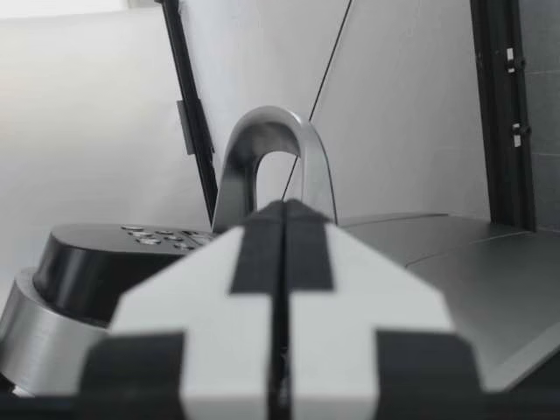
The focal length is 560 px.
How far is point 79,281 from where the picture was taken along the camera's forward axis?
216 millimetres

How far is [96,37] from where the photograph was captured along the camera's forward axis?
2.834 ft

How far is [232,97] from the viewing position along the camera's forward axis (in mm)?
773

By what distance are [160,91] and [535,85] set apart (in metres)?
0.67

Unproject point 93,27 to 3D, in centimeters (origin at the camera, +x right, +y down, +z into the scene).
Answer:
(-28.5, -29.5, 86.0)

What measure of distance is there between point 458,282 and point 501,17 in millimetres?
182

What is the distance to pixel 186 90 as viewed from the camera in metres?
0.87

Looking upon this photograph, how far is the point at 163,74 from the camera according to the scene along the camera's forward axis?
887 millimetres

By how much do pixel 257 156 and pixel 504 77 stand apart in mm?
162

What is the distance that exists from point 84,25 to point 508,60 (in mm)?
709

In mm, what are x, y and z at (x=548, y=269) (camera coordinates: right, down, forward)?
(130, 25, 267)

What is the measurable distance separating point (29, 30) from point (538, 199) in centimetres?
79.2

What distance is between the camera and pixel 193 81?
0.87 meters

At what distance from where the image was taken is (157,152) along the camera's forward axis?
0.91m

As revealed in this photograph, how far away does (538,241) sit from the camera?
31.4 cm

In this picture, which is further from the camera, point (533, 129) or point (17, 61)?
point (17, 61)

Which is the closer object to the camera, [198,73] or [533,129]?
[533,129]

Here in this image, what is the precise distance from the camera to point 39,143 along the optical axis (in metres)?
0.89

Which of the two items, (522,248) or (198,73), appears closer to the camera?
(522,248)

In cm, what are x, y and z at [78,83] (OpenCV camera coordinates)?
(-31.4, -21.3, 87.8)

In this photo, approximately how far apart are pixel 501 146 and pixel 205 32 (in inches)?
21.87
